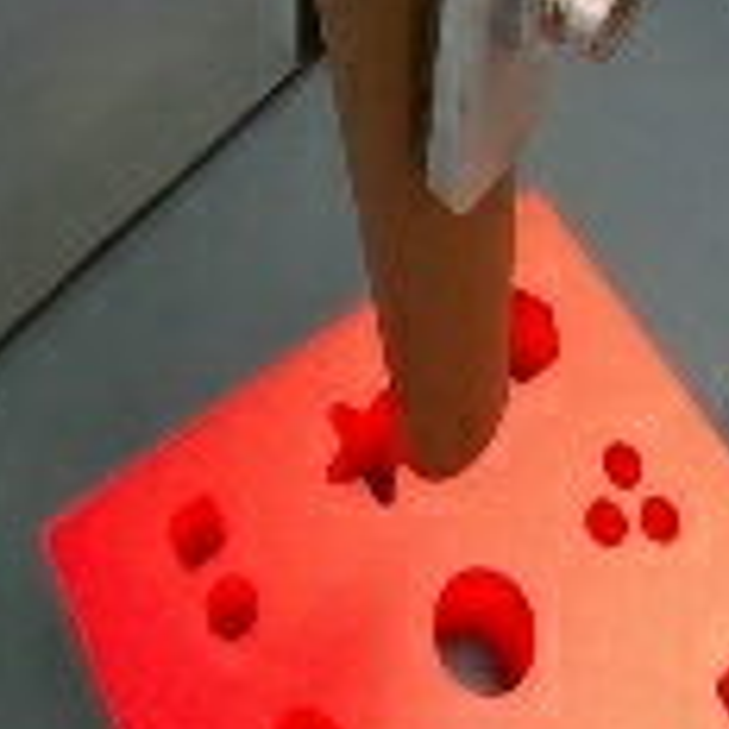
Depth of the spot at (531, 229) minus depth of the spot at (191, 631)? 0.078 m
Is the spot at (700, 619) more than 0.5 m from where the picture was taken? no
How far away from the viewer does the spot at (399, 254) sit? 0.167 m
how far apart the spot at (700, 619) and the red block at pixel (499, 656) 0.074 m
